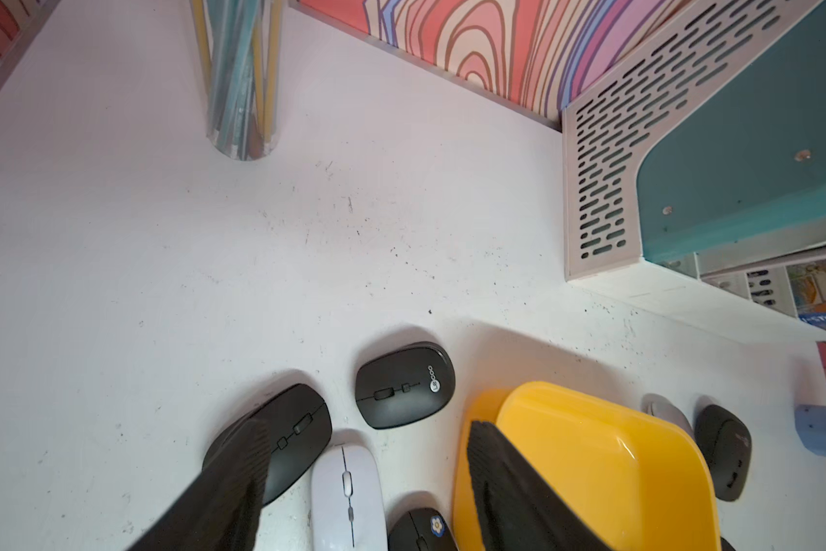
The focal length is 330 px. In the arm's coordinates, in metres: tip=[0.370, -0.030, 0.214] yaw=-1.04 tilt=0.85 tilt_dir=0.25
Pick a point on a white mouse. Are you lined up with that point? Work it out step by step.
White mouse: pixel (350, 527)
Where the gripper would land if lowered vertically: (295, 401)
Offset right in the image ≈ 0.046 m
Offset up in the image ≈ -0.082 m
Image right, in the arm's axes = (cos(yaw), sin(yaw)) = (cos(-1.04), sin(-1.04)) = (0.506, -0.862)
Image up, in the arm's axes = (-sin(yaw), cos(yaw)) = (0.862, 0.506)
Move = offset right · image right + offset up · image up = 0.046 · (0.506, -0.862) + (-0.082) · (0.862, 0.506) = (-0.047, -0.081) m
Target = tip + move = (0.370, -0.030) + (-0.047, -0.081) = (0.323, -0.111) m
Distance to move = √((-0.047)² + (-0.081)²) = 0.094 m
Lined up (within 0.02 m)? 0.094 ≥ 0.02, so no
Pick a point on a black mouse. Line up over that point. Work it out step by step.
Black mouse: pixel (405, 385)
Where the gripper would land if lowered vertically: (295, 401)
Offset right in the image ≈ 0.091 m
Offset up in the image ≈ 0.010 m
Image right, in the arm's axes = (cos(yaw), sin(yaw)) = (cos(-1.04), sin(-1.04)) = (0.506, -0.862)
Image up, in the arm's axes = (-sin(yaw), cos(yaw)) = (0.862, 0.506)
Move = offset right · image right + offset up · image up = 0.091 · (0.506, -0.862) + 0.010 · (0.862, 0.506) = (0.055, -0.073) m
Target = tip + move = (0.370, -0.030) + (0.055, -0.073) = (0.425, -0.103) m
Distance to move = √(0.055² + (-0.073)²) = 0.091 m
Already lined up (within 0.02 m)? 0.091 ≥ 0.02, so no
